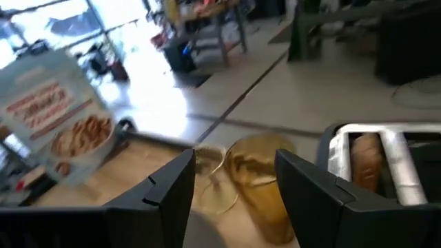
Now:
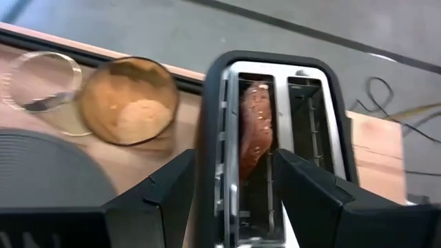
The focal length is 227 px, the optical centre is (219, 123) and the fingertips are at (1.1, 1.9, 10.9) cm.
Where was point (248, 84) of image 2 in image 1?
[357, 138]
